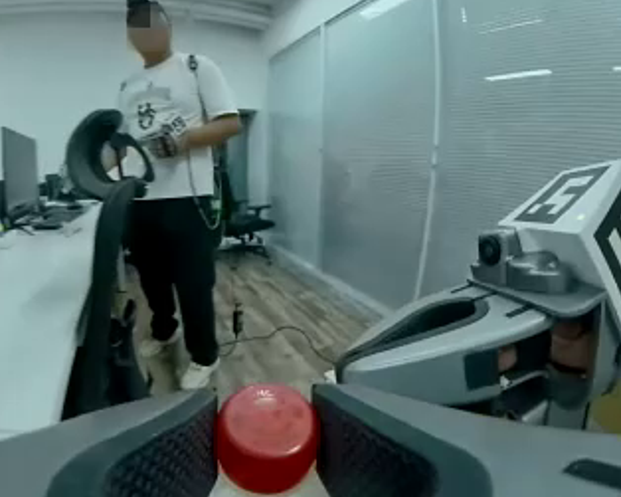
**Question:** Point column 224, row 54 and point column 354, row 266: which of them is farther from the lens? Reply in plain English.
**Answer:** Point column 224, row 54 is the farther one.

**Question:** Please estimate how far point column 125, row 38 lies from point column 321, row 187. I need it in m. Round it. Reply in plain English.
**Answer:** Approximately 2.7 m.

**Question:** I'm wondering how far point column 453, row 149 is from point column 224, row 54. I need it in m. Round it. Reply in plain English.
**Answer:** I'd say 3.0 m.

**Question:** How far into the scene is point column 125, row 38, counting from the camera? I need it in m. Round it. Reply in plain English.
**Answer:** It's about 2.4 m away.

